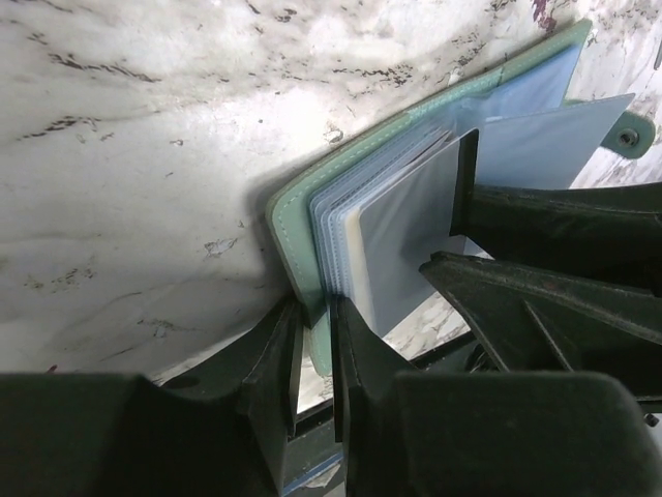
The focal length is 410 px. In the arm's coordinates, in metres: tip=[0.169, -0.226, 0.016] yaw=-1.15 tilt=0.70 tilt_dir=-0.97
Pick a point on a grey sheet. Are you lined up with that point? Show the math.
Grey sheet: pixel (398, 243)
Spot straight below the gripper: (316, 304)
Gap right in the picture ≈ 0.031 m
Gap up in the picture ≈ 0.018 m
Picture right, in the arm's axes = (cos(yaw), sin(yaw)) = (cos(-1.15), sin(-1.15)) = (0.408, -0.913)
Picture up, in the arm's axes = (-sin(yaw), cos(yaw)) = (0.913, 0.408)
Move = gap right × picture right + gap up × picture up = 0.031 × (0.408, -0.913) + 0.018 × (0.913, 0.408) = (0.029, -0.021) m
Goal = tip + move = (0.169, -0.226) + (0.029, -0.021) = (0.198, -0.247) m
Distance to move = √(0.029² + (-0.021)²) = 0.036 m
Lined up (within 0.02 m)? 0.036 ≥ 0.02, so no
